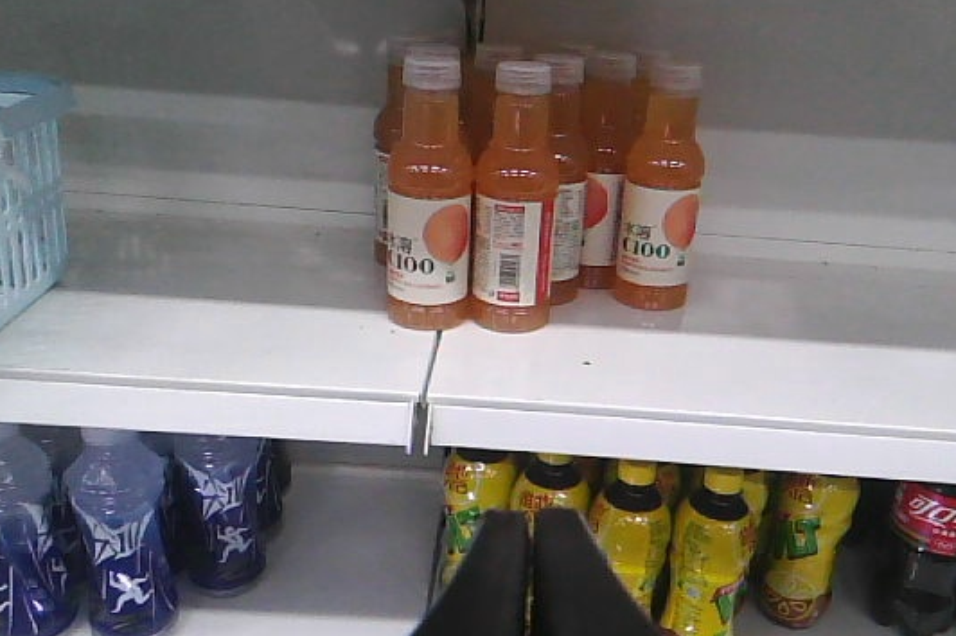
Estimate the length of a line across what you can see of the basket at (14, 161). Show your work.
Real size ≈ 18.8 cm
Edge pixels: (14, 74), (14, 317)
Size in the image = 317 − 74 = 243 px
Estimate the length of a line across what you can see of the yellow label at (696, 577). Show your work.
Real size ≈ 5.5 cm
Edge pixels: (671, 574), (739, 583)
Size in the image = √((739 − 671)² + (583 − 574)²) = 69 px
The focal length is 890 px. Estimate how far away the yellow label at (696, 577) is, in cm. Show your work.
Distance = focal length × real size / size in the image = 890 × 5.5 / 69 = 70.9 cm
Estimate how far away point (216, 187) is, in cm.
87.9
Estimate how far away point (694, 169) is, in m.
0.71
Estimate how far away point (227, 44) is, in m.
0.83
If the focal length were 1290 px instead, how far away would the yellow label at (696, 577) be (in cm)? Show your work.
Distance = focal length × real size / size in the image = 1290 × 5.5 / 69 = 102.8 cm
